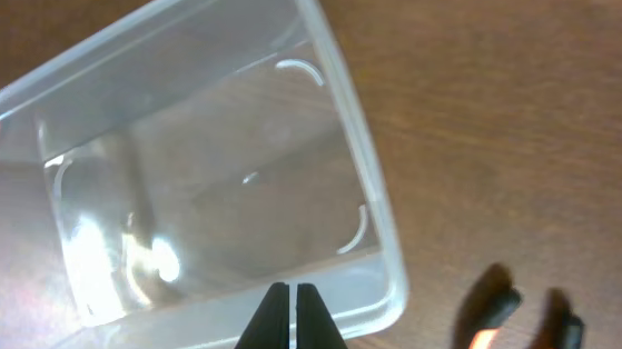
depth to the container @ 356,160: 25.8 centimeters
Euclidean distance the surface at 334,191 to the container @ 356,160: 2.8 centimeters
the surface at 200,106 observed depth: 28.9 centimeters
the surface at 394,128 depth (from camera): 25.2 centimeters
